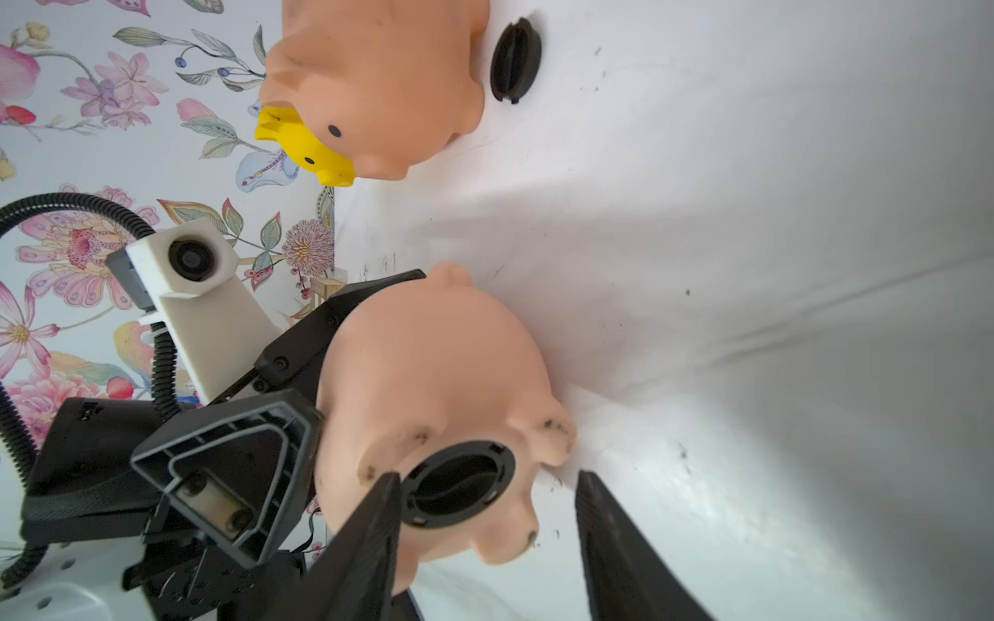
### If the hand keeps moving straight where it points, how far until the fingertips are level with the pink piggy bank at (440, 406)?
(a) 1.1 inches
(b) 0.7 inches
b

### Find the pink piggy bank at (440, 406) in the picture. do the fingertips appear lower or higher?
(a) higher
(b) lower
b

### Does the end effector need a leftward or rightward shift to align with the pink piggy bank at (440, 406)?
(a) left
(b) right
a

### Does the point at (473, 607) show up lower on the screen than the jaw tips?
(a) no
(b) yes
b

